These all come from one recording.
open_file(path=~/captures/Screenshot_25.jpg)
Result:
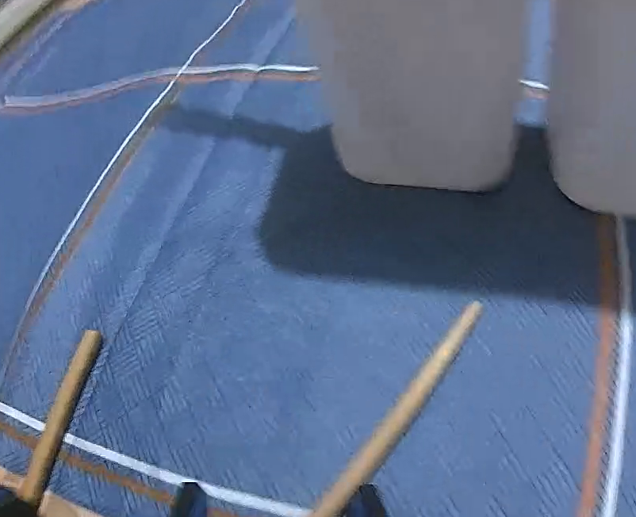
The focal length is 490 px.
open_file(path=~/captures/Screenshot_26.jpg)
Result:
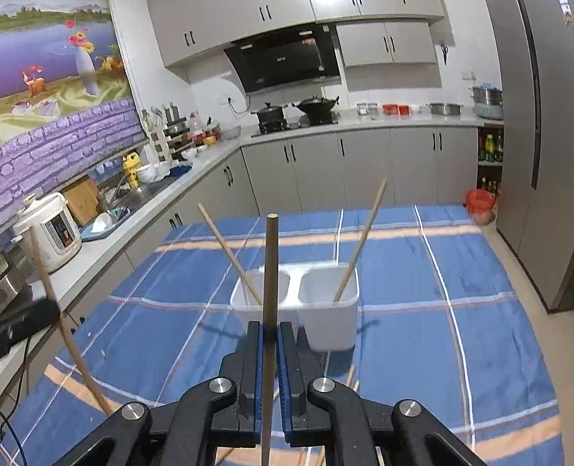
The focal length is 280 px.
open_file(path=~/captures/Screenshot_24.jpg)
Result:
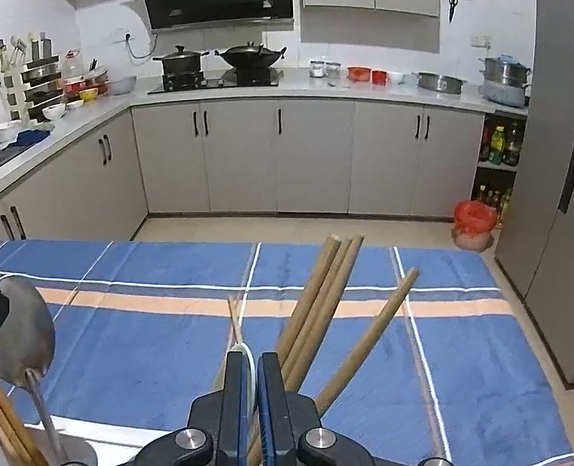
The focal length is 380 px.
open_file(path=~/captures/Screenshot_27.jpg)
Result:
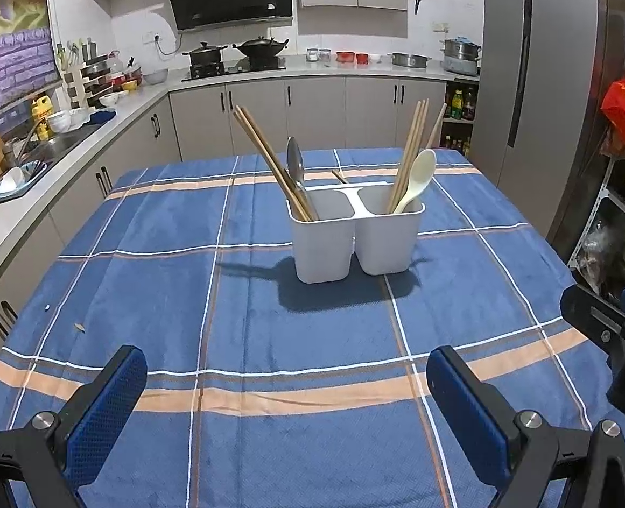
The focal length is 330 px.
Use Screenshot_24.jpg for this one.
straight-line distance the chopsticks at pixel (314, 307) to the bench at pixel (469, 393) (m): 0.24
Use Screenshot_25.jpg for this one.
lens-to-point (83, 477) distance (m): 0.13
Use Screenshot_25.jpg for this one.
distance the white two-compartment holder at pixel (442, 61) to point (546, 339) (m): 0.08
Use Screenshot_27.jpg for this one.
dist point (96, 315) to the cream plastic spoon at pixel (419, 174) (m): 0.44
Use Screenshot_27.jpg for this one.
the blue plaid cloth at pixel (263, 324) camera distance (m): 0.36
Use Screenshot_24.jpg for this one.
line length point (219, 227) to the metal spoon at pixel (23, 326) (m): 2.03
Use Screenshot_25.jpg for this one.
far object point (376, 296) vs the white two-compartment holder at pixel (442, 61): point (376, 296)
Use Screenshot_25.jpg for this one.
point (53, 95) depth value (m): 0.29
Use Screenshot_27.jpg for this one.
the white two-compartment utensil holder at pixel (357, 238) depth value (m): 0.38
